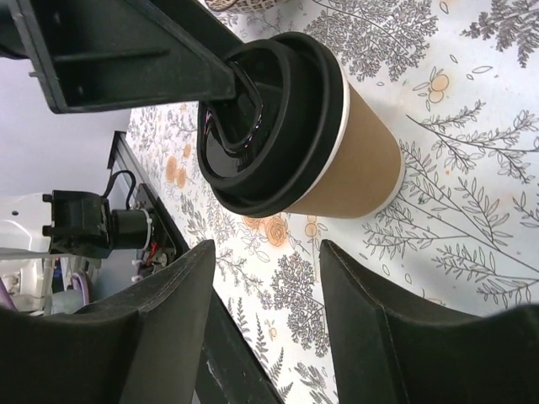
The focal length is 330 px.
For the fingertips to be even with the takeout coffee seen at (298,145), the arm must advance 2.1 centimeters.
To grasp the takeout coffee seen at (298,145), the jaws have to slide right.
